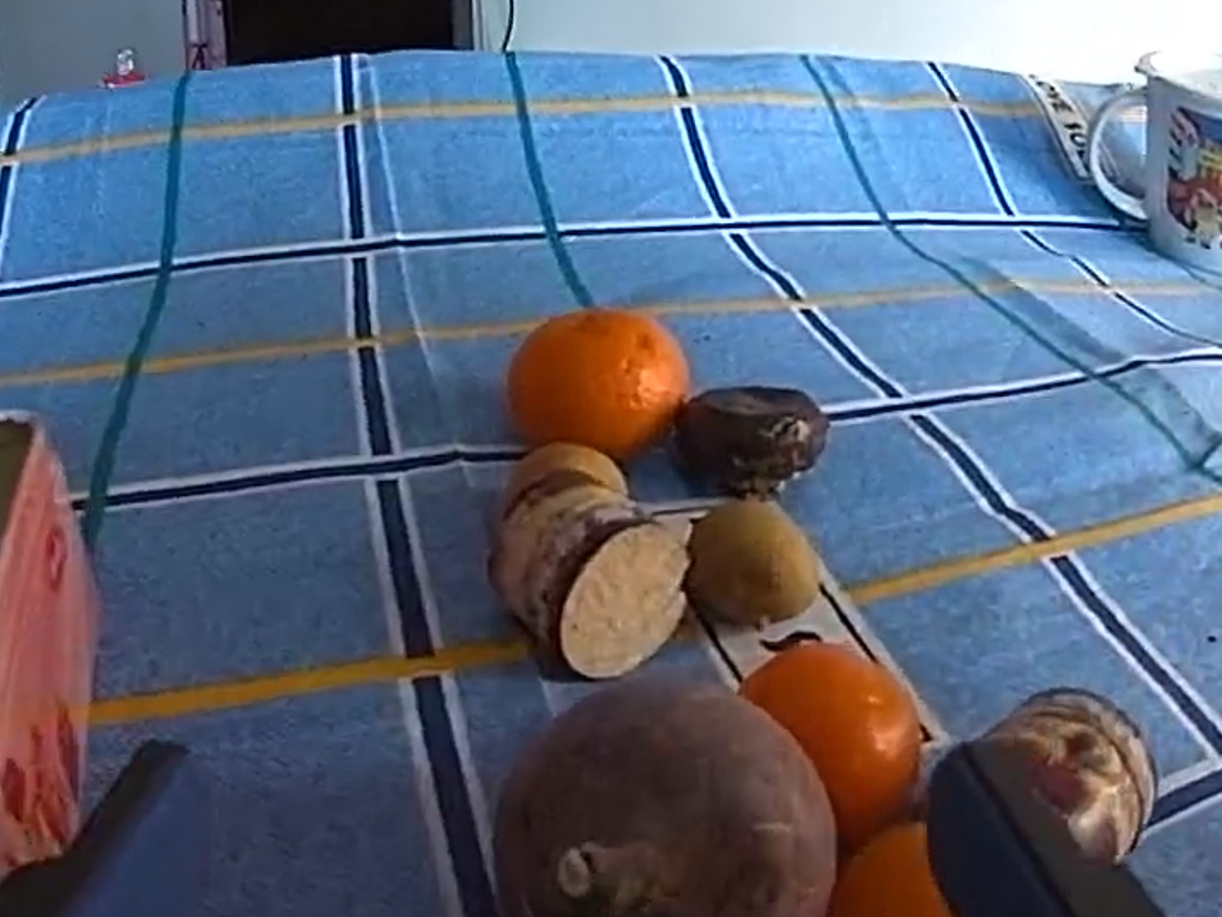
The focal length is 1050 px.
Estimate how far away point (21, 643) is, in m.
0.16
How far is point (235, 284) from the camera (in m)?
0.38
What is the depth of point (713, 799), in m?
0.12
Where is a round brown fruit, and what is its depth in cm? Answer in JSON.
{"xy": [659, 823], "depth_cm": 12.2}
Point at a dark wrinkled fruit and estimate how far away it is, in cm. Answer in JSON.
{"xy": [735, 437], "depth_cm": 25.4}
